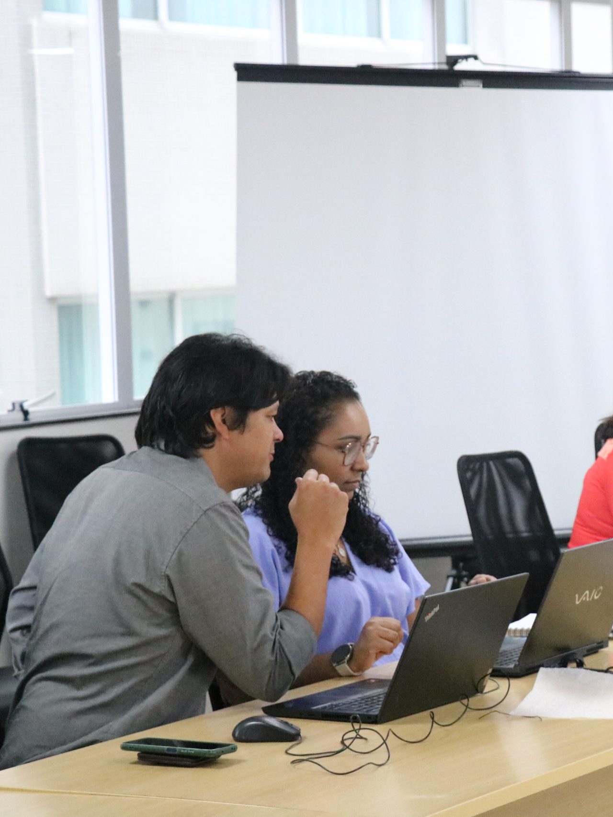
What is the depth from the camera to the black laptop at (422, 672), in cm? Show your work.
Opposite edges: (264, 709), (507, 626)
Real size across the view ≈ 38.3 cm
Size in the image = sqrt((507 - 264)^2 + (709 - 626)^2) = 257 px
Focal length ≈ 2520 px
Depth = focal length * real size / size in the image = 2520 * 38.3 / 257 = 375.5 cm
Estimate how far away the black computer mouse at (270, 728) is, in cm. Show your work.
Opposite edges: (232, 731), (300, 730)
Real size across the view ≈ 9.7 cm
Size in the image = sqrt((300 - 232)^2 + (731 - 730)^2) = 68 px
Depth = focal length * real size / size in the image = 2520 * 9.7 / 68 = 359.5 cm
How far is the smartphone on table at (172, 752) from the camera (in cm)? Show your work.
Opposite edges: (121, 744), (235, 751)
Real size across the view ≈ 15.4 cm
Size in the image = sqrt((235 - 121)^2 + (751 - 744)^2) = 114 px
Depth = focal length * real size / size in the image = 2520 * 15.4 / 114 = 340.4 cm
